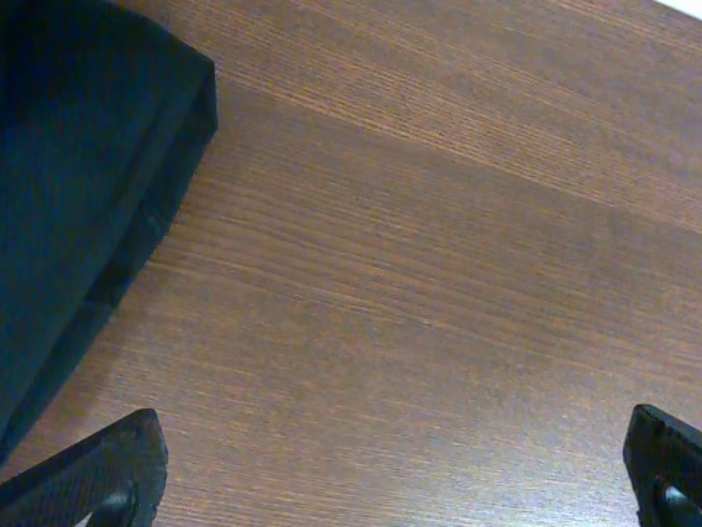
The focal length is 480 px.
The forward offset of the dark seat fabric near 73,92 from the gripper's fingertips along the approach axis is 13cm.
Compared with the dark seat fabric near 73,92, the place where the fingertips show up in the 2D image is lower.
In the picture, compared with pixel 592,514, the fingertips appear higher.
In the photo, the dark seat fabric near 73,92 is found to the left of the gripper.
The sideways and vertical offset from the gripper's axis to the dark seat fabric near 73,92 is 13cm left and 5cm up.
